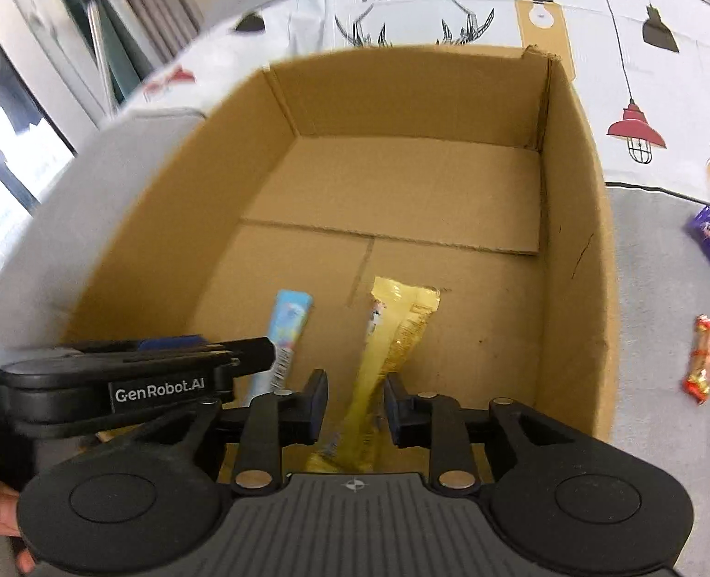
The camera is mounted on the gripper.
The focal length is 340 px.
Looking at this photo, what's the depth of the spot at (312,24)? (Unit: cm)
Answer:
36.1 cm
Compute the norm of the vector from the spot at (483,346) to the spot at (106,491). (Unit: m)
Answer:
0.207 m
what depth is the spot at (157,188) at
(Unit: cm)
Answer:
23.0 cm
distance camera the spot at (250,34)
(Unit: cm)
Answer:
35.6 cm
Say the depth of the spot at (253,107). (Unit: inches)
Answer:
11.9 in
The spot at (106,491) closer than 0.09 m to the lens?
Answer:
yep
